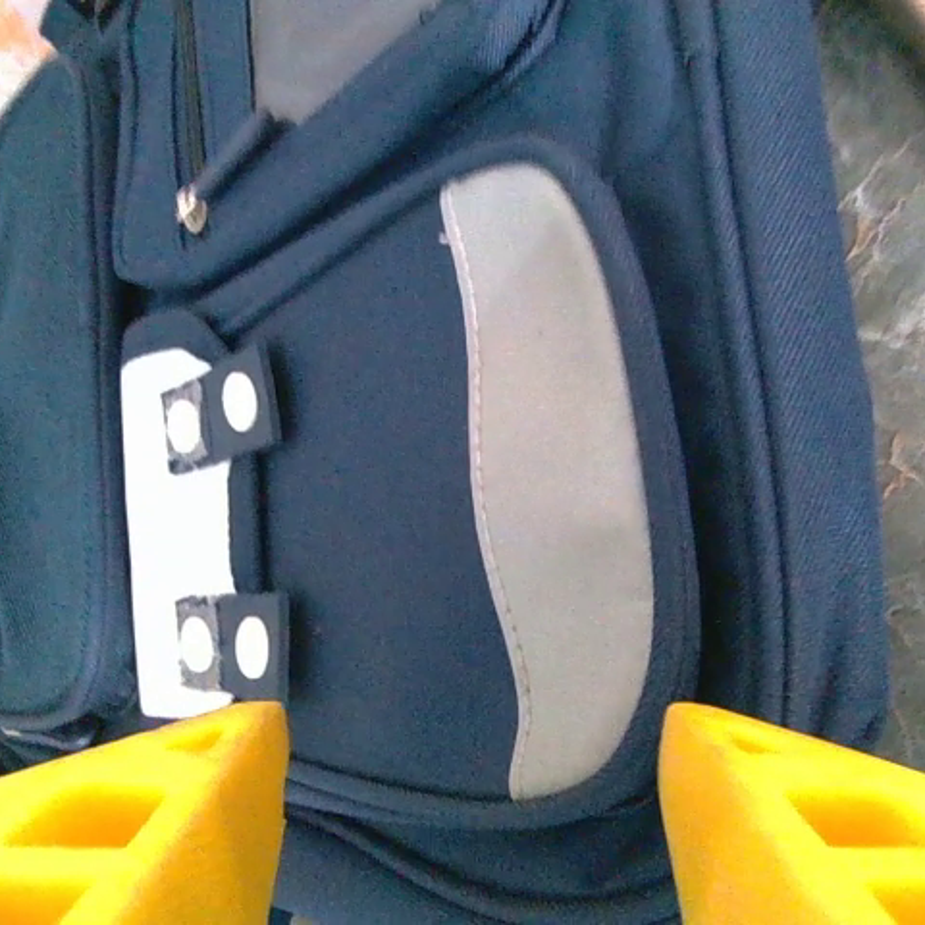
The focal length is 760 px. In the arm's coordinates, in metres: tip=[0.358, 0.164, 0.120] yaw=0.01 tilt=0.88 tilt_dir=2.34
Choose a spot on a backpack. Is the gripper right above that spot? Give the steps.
Backpack: pixel (421, 409)
Where the gripper would land: (598, 705)
Error right in the picture ≈ -0.039 m
Error up in the picture ≈ 0.051 m
Picture right, in the arm's axes = (cos(yaw), sin(yaw)) = (cos(0.01), sin(0.01)) = (1.000, 0.010)
Picture up, in the arm's axes = (-sin(yaw), cos(yaw)) = (-0.010, 1.000)
Move = error right × picture right + error up × picture up = -0.039 × (1.000, 0.010) + 0.051 × (-0.010, 1.000) = (-0.040, 0.051) m
Goal = tip + move = (0.358, 0.164) + (-0.040, 0.051) = (0.318, 0.215) m
Length of the move = √((-0.040)² + 0.051²) = 0.065 m
Lined up (within 0.02 m)? 0.065 ≥ 0.02, so no
